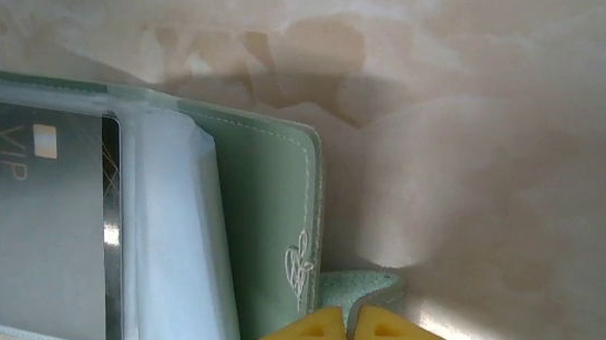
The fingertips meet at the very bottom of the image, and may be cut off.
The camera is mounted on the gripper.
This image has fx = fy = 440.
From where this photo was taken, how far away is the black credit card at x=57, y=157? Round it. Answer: Close to 0.14 metres.
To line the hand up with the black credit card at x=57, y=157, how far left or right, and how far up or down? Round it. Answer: Translate 0.10 metres left and 0.01 metres up.
